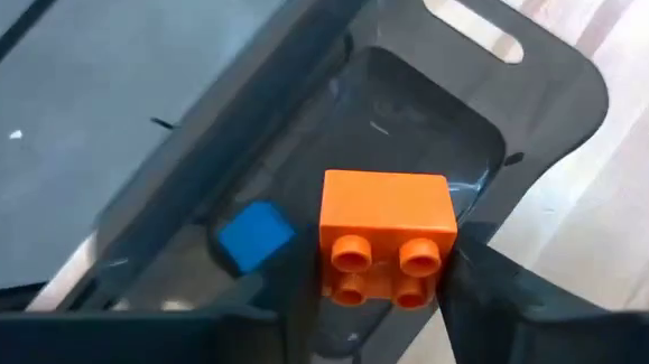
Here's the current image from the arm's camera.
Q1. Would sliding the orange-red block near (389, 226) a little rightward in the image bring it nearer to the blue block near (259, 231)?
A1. no

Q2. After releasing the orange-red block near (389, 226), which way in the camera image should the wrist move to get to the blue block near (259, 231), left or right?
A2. left

